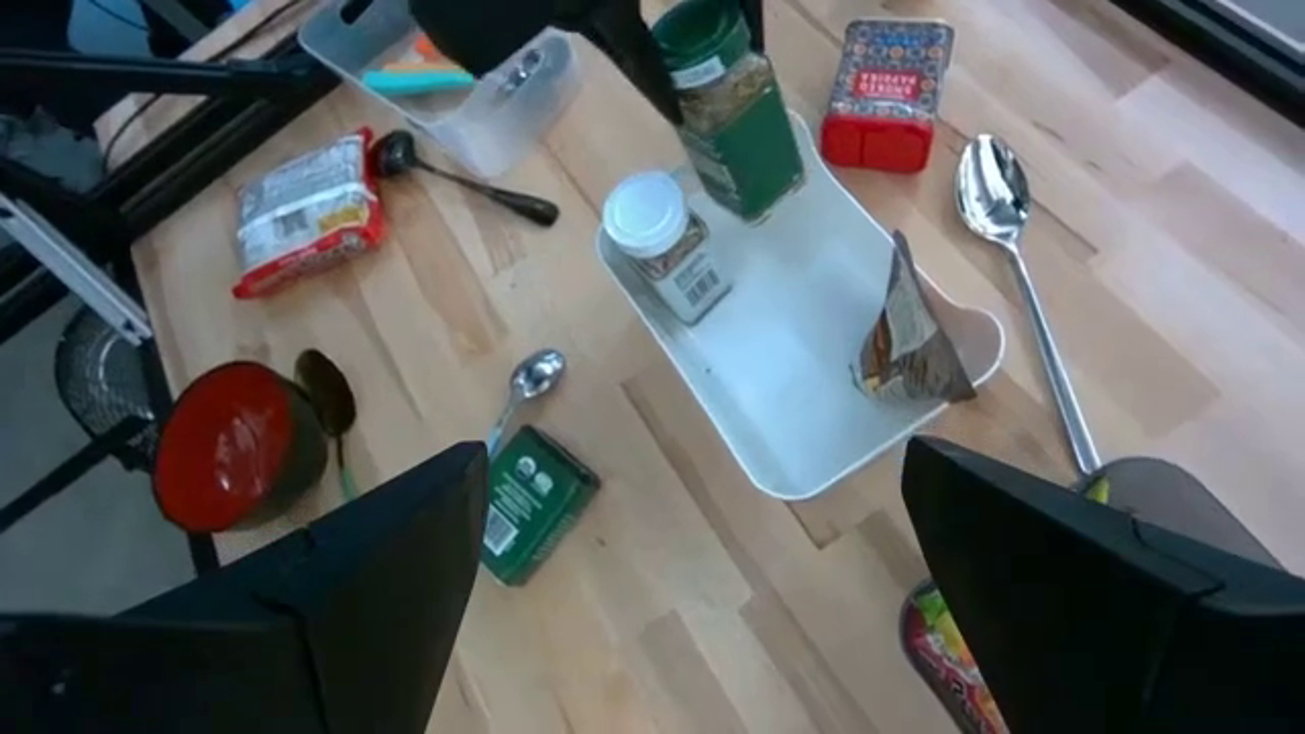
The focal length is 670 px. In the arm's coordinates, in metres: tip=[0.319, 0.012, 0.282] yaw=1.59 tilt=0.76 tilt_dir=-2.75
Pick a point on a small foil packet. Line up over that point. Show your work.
Small foil packet: at (912, 349)
Going straight down, the gripper lands at: (842, 560)
Offset right in the image ≈ 0.047 m
Offset up in the image ≈ 0.095 m
Image right, in the arm's axes = (cos(yaw), sin(yaw)) = (cos(1.59), sin(1.59)) = (-0.019, 1.000)
Image up, in the arm's axes = (-sin(yaw), cos(yaw)) = (-1.000, -0.019)
Move = offset right × image right + offset up × image up = 0.047 × (-0.019, 1.000) + 0.095 × (-1.000, -0.019) = (-0.096, 0.045) m
New position = tip + move = (0.319, 0.012) + (-0.096, 0.045) = (0.223, 0.057) m
Distance to move = √((-0.096)² + 0.045²) = 0.106 m
Lined up already (within 0.02 m)? 0.106 ≥ 0.02, so no
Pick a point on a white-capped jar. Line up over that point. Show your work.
White-capped jar: at (663, 233)
Going straight down, the gripper lands at: (842, 560)
Offset right in the image ≈ -0.065 m
Offset up in the image ≈ 0.155 m
Image right, in the arm's axes = (cos(yaw), sin(yaw)) = (cos(1.59), sin(1.59)) = (-0.019, 1.000)
Image up, in the arm's axes = (-sin(yaw), cos(yaw)) = (-1.000, -0.019)
Move = offset right × image right + offset up × image up = -0.065 × (-0.019, 1.000) + 0.155 × (-1.000, -0.019) = (-0.154, -0.068) m
New position = tip + move = (0.319, 0.012) + (-0.154, -0.068) = (0.165, -0.056) m
Distance to move = √((-0.154)² + (-0.068)²) = 0.168 m
Lined up already (within 0.02 m)? 0.168 ≥ 0.02, so no
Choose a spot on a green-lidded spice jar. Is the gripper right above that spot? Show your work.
Green-lidded spice jar: at (726, 92)
Going straight down, the gripper lands at: (842, 560)
Offset right in the image ≈ -0.019 m
Offset up in the image ≈ 0.189 m
Image right, in the arm's axes = (cos(yaw), sin(yaw)) = (cos(1.59), sin(1.59)) = (-0.019, 1.000)
Image up, in the arm's axes = (-sin(yaw), cos(yaw)) = (-1.000, -0.019)
Move = offset right × image right + offset up × image up = -0.019 × (-0.019, 1.000) + 0.189 × (-1.000, -0.019) = (-0.189, -0.023) m
New position = tip + move = (0.319, 0.012) + (-0.189, -0.023) = (0.130, -0.011) m
Distance to move = √((-0.189)² + (-0.023)²) = 0.190 m
Lined up (within 0.02 m)? 0.190 ≥ 0.02, so no
